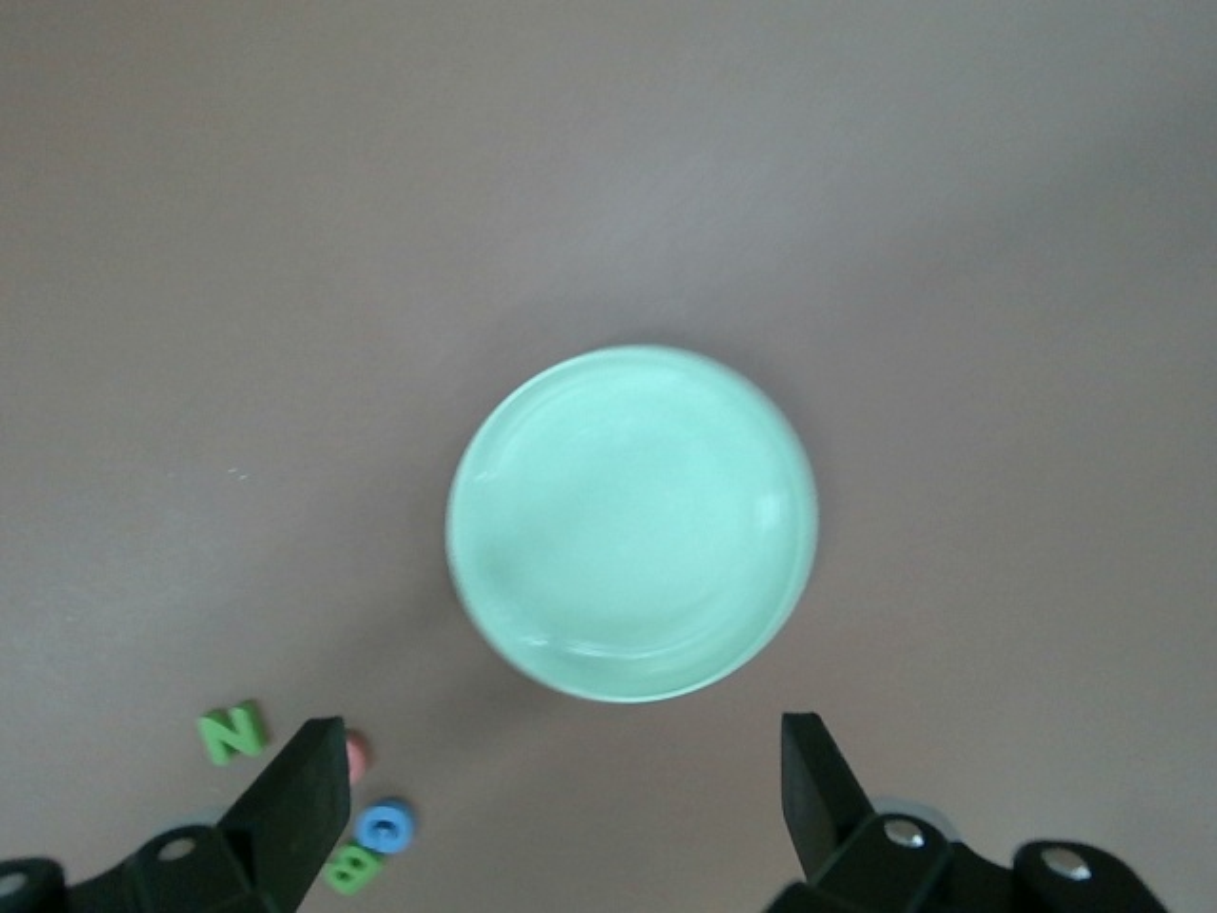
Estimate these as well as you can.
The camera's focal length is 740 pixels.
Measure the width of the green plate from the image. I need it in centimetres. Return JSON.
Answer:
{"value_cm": 20.0}
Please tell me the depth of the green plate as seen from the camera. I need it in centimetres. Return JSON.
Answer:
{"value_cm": 42.0}
